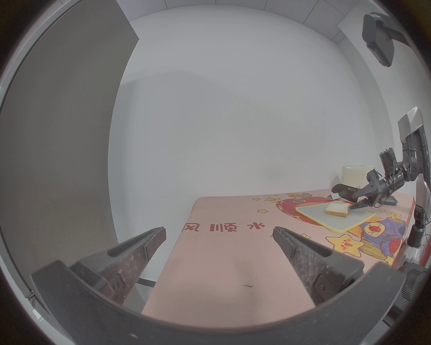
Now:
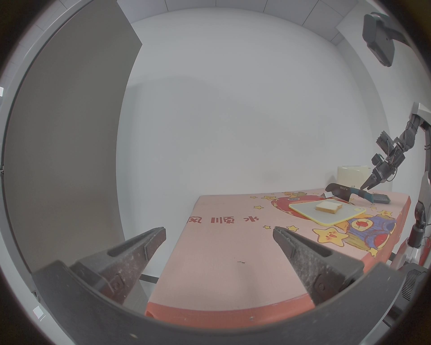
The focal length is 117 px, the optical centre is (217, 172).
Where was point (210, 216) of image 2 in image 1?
[208, 222]
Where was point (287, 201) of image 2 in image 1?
[293, 203]
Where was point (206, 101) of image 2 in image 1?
[205, 96]
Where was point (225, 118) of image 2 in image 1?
[226, 114]
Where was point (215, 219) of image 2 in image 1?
[215, 226]
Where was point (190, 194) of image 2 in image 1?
[188, 196]
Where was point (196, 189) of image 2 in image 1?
[195, 190]
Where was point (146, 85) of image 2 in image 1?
[142, 81]
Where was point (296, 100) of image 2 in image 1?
[299, 97]
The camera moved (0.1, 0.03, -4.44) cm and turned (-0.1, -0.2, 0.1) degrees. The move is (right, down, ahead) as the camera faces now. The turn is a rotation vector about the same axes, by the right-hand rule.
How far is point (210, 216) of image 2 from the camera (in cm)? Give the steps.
Match in image 1: (208, 222)
Lens distortion: small
Corrected for the turn = (208, 222) rotated by (0.1, 0.2, -0.1) degrees = (209, 222)
Disparity in y = 222 - 216 = 6 px, too small to triangulate
Depth by eye ≈ 35.2 cm
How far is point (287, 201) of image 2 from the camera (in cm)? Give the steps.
Match in image 1: (293, 203)
Lens distortion: too large to triangulate
Depth by eye ≈ 46.8 cm
